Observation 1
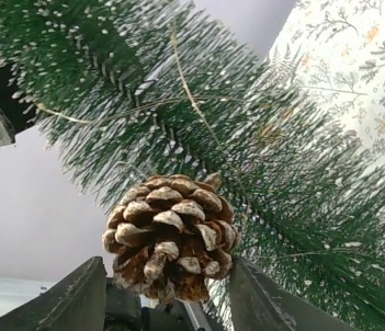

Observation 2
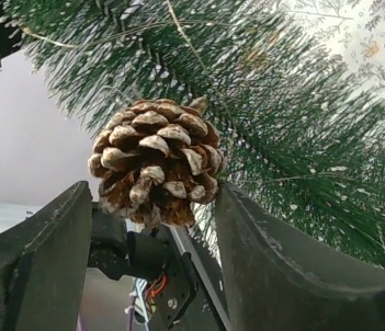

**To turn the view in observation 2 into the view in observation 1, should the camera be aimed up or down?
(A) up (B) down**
(A)

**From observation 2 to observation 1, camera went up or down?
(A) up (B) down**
(A)

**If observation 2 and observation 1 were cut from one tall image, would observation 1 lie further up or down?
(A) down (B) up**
(B)

